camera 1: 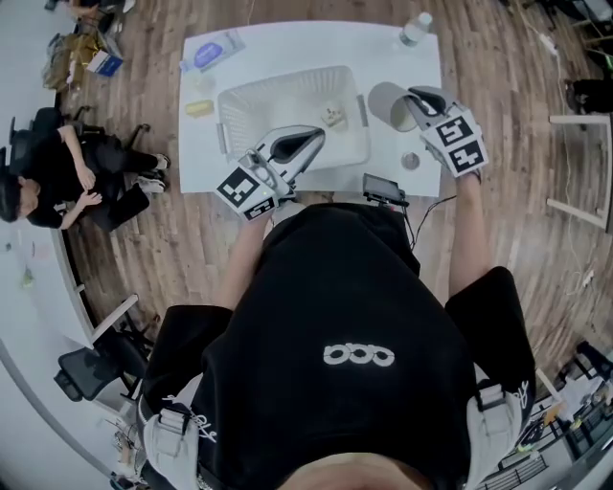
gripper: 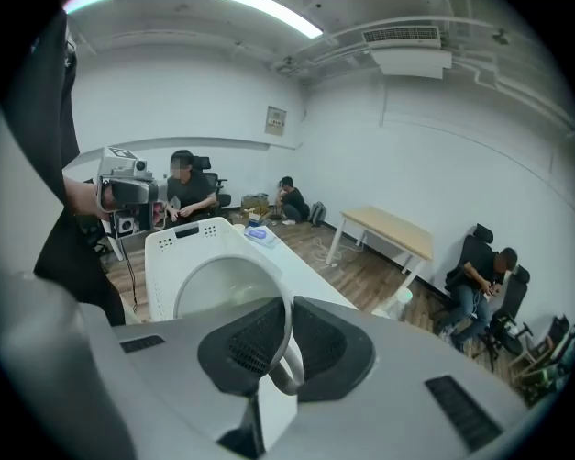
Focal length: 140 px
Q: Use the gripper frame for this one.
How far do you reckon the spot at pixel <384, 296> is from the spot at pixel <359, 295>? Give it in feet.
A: I'd say 1.2 ft.
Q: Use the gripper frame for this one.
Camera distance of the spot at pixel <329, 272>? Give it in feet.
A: The spot at pixel <329, 272> sits about 5.6 ft away.
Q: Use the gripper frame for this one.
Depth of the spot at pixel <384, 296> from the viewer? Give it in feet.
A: Roughly 4.6 ft.
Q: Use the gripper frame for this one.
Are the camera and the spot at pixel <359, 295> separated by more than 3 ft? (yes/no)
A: yes
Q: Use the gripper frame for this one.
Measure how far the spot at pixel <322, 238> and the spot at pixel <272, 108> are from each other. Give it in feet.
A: Straight line: 9.0 ft.
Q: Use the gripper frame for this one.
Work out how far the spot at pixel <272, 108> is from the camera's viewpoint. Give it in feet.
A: 7.4 ft or so.
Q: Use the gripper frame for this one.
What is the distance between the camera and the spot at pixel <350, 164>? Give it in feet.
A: Estimated at 7.1 ft.
